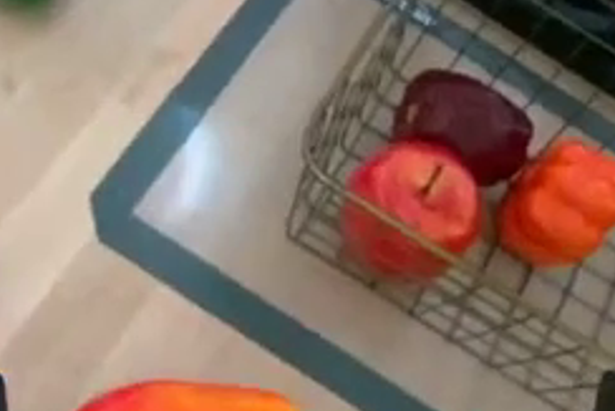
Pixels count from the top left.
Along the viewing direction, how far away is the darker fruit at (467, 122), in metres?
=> 0.488 metres
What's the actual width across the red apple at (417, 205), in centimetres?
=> 8.1 centimetres
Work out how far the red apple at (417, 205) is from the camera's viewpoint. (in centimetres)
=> 44.7 centimetres
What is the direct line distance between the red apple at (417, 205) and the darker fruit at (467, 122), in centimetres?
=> 7.8 centimetres
